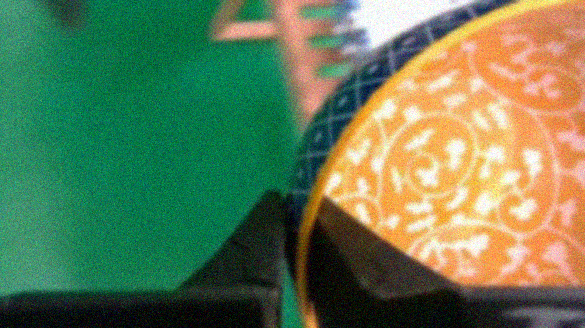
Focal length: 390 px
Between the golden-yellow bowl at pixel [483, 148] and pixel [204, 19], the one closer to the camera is the golden-yellow bowl at pixel [483, 148].
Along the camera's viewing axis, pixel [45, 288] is 13.4 inches out.
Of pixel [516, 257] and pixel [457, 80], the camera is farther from pixel [516, 257].
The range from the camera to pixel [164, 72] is 17.6 inches.
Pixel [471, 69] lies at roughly 4.8 inches from the camera.
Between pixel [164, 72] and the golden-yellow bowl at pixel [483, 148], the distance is 15.4 inches.
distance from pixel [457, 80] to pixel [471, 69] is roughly 0.2 inches
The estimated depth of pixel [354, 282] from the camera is 2.5 inches.
